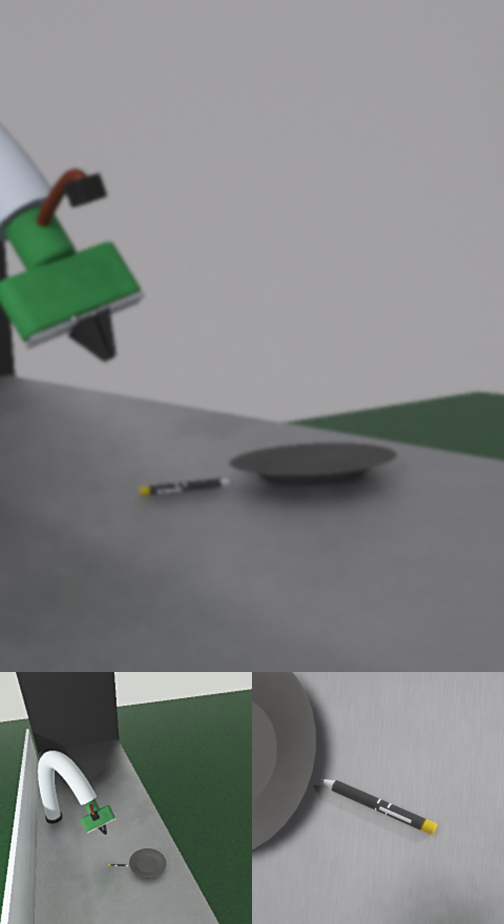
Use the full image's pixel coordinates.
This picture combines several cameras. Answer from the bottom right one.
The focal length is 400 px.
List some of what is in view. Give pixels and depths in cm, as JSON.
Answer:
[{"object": "pen", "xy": [382, 806], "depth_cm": 26.7}]

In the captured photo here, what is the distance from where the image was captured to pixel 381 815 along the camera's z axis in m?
0.275

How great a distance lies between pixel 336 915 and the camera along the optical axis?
0.891 feet

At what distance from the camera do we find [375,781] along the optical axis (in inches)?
10.99

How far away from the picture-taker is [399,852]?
10.57 inches

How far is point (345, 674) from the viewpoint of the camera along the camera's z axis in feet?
0.968

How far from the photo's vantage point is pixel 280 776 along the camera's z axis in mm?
285

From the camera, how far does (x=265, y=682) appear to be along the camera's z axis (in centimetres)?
29.6

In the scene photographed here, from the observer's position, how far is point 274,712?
295 mm
